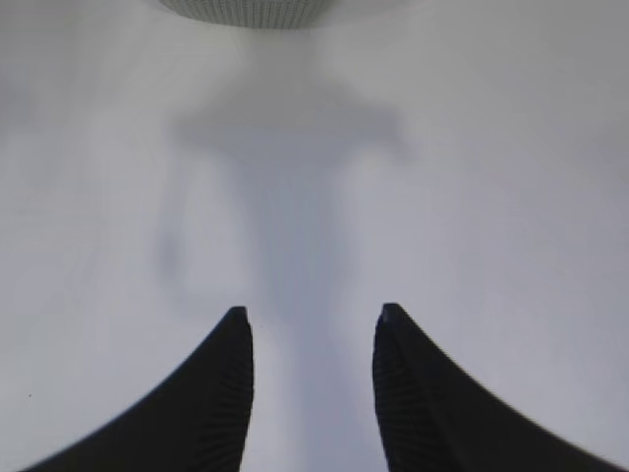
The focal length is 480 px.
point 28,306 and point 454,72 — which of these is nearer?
point 28,306

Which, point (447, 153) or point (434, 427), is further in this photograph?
point (447, 153)

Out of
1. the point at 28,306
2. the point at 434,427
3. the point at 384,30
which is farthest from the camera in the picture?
the point at 384,30

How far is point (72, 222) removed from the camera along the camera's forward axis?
1.160 ft

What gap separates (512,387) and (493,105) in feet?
0.74

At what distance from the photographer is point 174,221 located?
1.188ft

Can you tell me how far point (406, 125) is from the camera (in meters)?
0.39

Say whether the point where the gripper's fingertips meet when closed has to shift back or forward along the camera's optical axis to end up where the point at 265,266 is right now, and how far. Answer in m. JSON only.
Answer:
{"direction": "forward", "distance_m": 0.247}

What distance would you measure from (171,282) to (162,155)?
3.75 inches

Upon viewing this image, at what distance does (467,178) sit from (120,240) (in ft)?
0.90

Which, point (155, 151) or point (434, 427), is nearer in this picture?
point (434, 427)

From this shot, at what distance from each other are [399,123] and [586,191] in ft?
0.55

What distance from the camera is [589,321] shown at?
15.60 inches

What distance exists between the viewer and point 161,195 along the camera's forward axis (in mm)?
362

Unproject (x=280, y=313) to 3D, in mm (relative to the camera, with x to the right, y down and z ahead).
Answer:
(-27, 73, 367)

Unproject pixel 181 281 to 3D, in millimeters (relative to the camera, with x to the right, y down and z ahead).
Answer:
(-101, 48, 360)

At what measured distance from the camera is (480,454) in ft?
0.20

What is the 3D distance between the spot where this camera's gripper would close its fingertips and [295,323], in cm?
25.3

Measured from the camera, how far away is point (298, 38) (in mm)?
381

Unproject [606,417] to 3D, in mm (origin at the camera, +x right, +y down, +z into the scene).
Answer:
(235, 162, 393)

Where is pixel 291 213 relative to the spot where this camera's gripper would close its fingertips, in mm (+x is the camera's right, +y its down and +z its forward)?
(-18, -29, 252)

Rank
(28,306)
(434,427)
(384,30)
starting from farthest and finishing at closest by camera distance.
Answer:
(384,30) → (28,306) → (434,427)

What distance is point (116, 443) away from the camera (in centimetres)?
6.5

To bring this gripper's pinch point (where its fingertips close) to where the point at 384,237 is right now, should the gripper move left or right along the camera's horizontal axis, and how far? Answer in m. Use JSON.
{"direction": "right", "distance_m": 0.055}

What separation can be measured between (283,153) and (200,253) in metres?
0.10

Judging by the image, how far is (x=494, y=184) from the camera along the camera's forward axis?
0.39 m

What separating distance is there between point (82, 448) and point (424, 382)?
53 millimetres
